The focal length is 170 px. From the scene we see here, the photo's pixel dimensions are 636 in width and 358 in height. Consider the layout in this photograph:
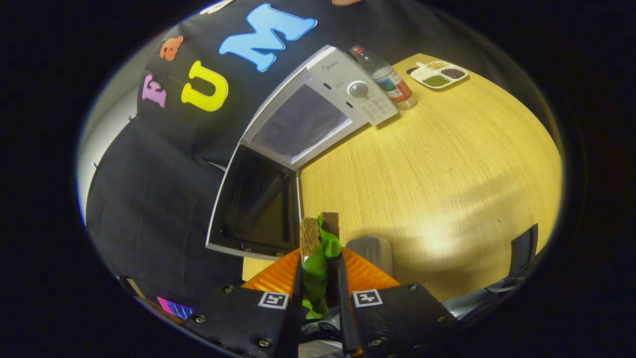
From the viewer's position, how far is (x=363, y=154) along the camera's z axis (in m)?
0.39

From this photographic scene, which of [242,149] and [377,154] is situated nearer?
[377,154]

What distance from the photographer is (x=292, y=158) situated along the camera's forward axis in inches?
21.07

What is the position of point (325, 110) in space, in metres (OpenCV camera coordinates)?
(0.018, -0.197, 0.387)

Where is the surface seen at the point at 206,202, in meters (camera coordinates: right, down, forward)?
(-0.732, 0.171, 0.904)

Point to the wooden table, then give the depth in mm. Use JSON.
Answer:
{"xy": [438, 163], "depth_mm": 237}

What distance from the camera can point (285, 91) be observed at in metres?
0.31

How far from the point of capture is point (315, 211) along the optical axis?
429mm

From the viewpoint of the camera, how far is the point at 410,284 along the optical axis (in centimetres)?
6.1

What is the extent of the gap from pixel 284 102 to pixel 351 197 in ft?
0.96

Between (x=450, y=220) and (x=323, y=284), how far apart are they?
219 mm

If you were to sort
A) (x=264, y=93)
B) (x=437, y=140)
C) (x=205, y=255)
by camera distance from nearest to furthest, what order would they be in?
1. (x=437, y=140)
2. (x=264, y=93)
3. (x=205, y=255)

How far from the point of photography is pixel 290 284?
0.263ft

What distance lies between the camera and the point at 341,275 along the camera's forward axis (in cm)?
8.7

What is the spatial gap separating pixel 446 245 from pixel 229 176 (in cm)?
43.4

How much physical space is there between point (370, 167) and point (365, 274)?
0.976ft

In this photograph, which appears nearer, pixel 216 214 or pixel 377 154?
pixel 216 214

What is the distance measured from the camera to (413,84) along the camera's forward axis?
0.33m
